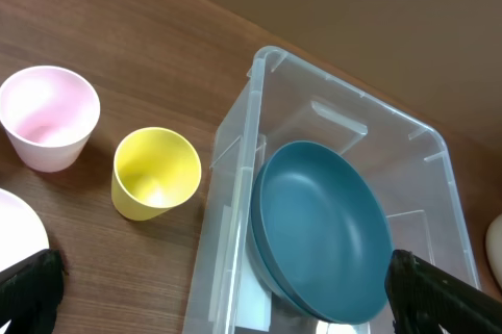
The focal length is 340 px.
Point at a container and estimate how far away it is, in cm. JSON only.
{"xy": [296, 104], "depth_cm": 39.7}
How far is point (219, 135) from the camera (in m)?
0.42
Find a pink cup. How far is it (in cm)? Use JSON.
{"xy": [49, 108], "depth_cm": 32.6}
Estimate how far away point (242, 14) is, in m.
0.57
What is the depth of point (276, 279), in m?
0.32
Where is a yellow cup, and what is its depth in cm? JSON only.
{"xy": [157, 161], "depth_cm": 34.6}
